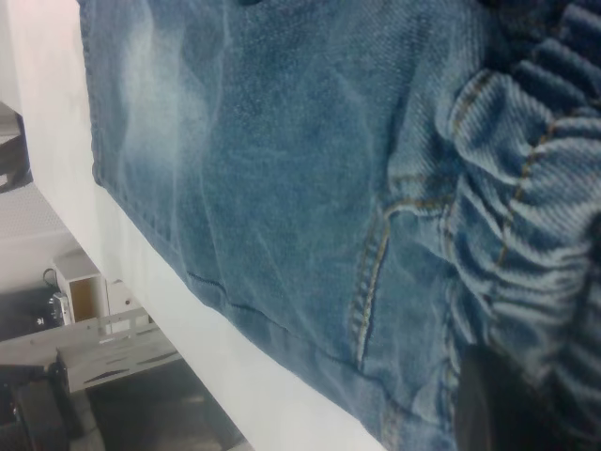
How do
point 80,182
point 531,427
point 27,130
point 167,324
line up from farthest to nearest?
1. point 27,130
2. point 80,182
3. point 167,324
4. point 531,427

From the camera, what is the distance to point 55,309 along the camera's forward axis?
332.4 cm

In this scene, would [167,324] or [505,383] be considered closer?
[505,383]

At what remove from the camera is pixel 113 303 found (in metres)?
3.325

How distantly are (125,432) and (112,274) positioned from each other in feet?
2.542

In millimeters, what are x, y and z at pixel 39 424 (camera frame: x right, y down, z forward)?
(-220, 167, 495)

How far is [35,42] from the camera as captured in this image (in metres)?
0.665

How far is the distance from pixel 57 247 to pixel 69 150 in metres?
2.770

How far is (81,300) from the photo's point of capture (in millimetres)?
3205

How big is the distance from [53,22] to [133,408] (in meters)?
0.919

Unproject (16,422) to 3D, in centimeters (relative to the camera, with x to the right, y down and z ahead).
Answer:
(-25.0, 17.2, 51.7)

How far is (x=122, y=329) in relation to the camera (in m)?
1.615

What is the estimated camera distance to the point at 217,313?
1.213ft

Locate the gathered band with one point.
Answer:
(526, 215)

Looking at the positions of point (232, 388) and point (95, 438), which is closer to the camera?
point (232, 388)

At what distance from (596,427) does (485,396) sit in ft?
0.058

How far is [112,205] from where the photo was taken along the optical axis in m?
0.525

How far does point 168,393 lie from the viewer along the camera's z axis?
1.300 m
